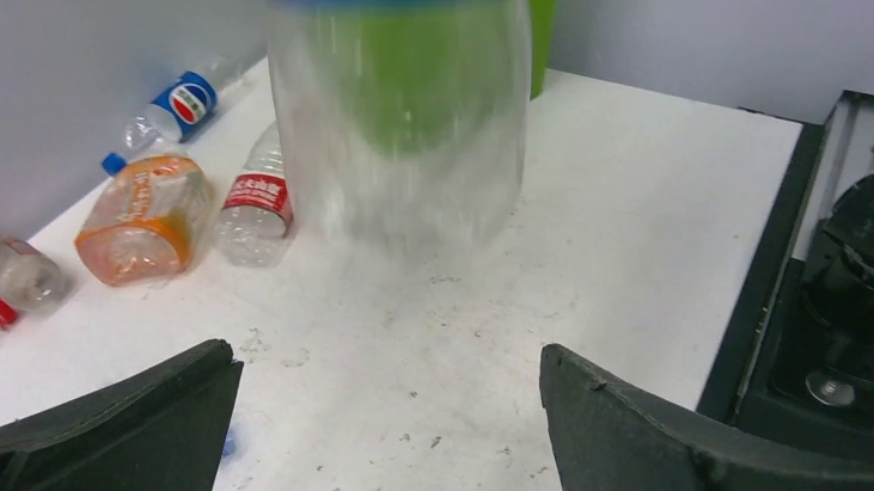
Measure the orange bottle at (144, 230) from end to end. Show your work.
Real size: about 16.2 cm
Endpoints: (113, 285), (186, 157)
Size in the image = sqrt((186 - 113)^2 + (285 - 157)^2) = 147 px
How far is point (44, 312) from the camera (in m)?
0.534
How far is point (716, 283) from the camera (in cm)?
45.3
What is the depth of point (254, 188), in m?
0.528
